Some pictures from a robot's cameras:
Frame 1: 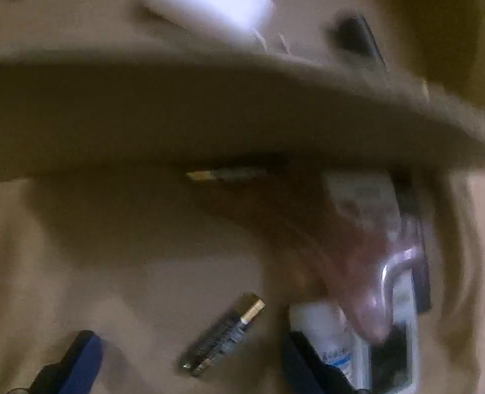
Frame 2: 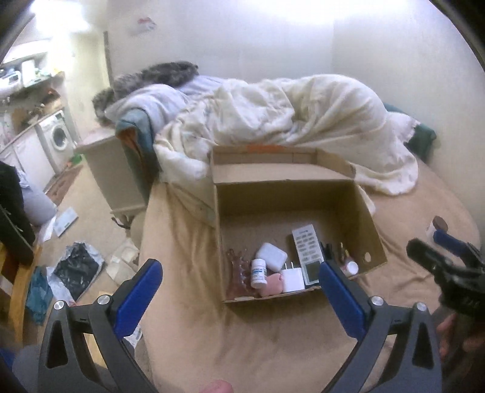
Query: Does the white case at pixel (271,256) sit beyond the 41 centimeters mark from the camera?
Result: Nope.
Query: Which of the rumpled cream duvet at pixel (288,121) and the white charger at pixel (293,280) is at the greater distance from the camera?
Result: The rumpled cream duvet, it's more distant.
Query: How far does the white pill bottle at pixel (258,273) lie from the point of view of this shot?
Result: Approximately 28.4 centimeters.
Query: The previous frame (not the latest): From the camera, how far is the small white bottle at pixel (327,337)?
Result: Its depth is about 11.2 centimeters.
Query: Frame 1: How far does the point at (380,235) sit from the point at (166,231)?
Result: 9.8 centimeters
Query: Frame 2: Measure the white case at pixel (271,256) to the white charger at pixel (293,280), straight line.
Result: Around 5.8 centimeters, point to point.
